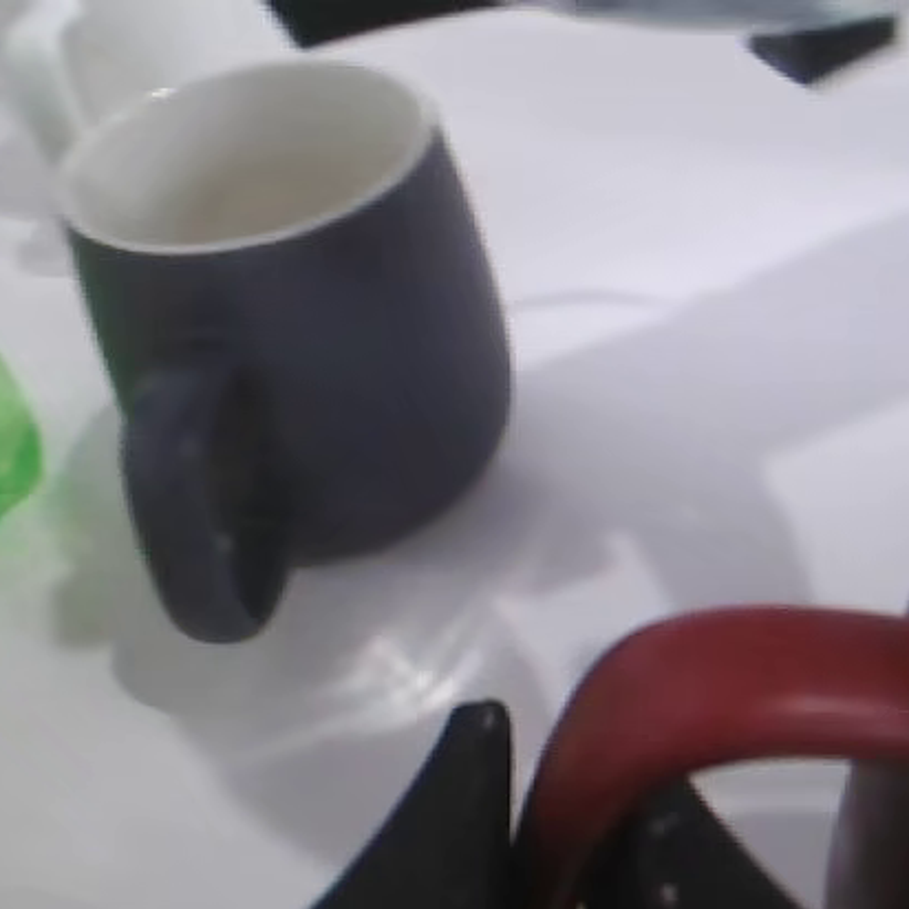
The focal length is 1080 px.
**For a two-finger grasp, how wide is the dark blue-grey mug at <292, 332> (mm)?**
81mm, roughly.

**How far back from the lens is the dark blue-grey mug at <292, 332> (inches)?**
Roughly 7.8in from the viewpoint.

